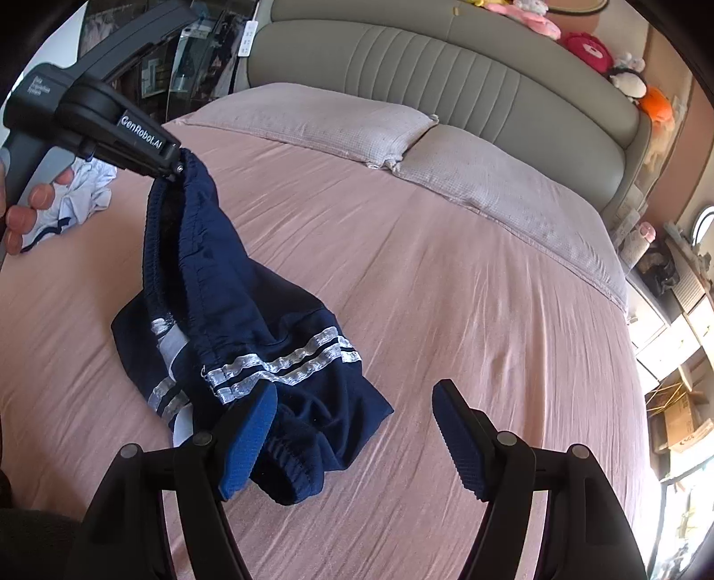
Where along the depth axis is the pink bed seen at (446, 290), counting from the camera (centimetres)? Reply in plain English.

The pink bed seen at (446, 290) sits 33.6cm from the camera.

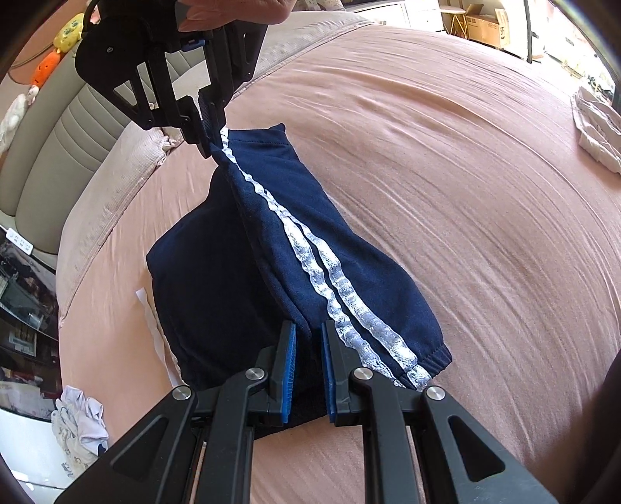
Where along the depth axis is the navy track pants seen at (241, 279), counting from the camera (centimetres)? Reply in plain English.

The navy track pants seen at (241, 279) sits 21.0cm from the camera.

